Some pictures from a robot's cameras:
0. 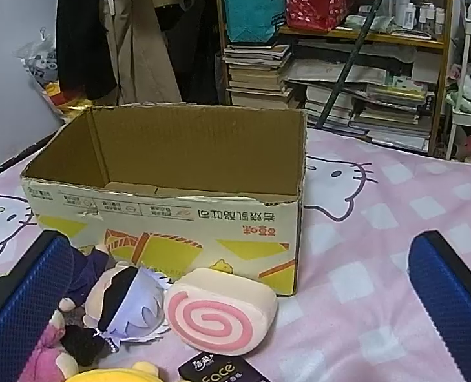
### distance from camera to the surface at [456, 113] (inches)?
33.7

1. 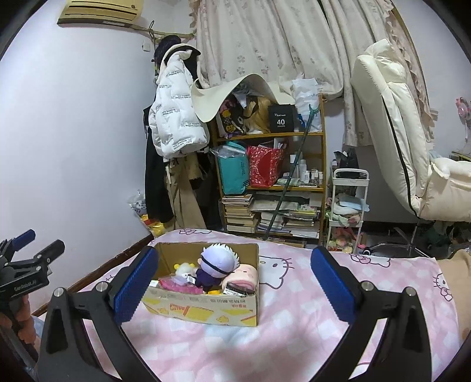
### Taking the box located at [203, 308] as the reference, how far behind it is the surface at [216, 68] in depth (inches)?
34.4

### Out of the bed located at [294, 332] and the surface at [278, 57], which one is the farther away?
surface at [278, 57]

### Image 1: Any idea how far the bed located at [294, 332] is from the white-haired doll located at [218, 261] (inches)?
8.4

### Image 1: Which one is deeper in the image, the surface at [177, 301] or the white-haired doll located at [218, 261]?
white-haired doll located at [218, 261]

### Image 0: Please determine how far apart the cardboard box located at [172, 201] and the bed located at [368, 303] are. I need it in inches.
7.6

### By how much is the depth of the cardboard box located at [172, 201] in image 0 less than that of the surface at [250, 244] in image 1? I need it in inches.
3.2

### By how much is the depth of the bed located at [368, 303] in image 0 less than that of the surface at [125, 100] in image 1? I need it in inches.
29.3

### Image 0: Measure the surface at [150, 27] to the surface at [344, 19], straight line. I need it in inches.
23.4

